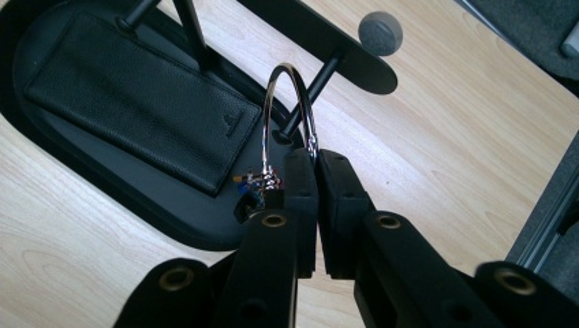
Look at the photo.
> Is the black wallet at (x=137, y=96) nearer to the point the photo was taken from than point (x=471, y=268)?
Yes.
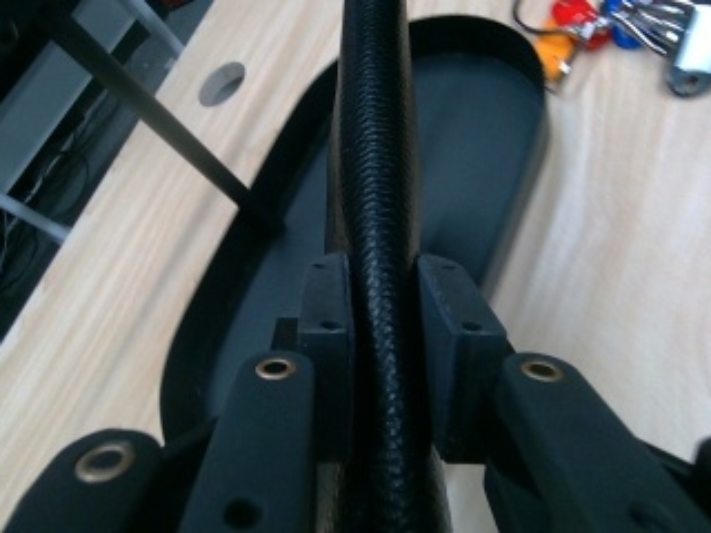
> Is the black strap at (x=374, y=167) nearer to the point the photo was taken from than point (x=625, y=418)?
Yes.
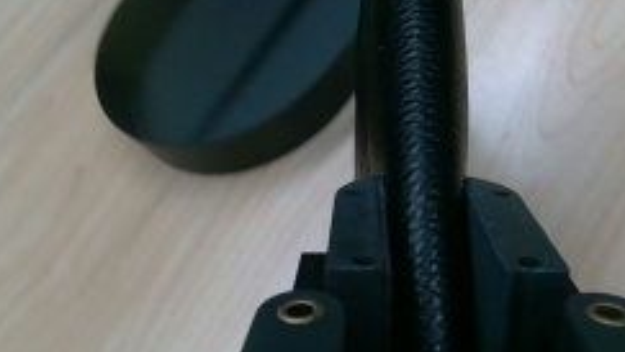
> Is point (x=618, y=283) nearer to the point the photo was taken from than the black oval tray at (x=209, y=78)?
Yes.
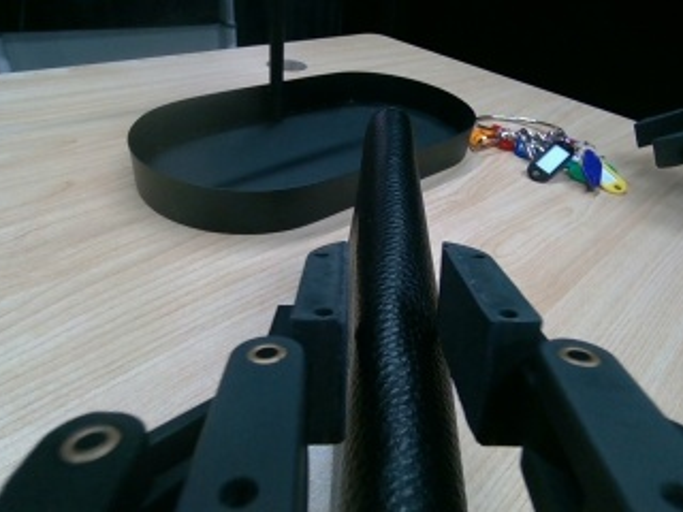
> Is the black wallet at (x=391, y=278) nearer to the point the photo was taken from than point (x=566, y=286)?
Yes.
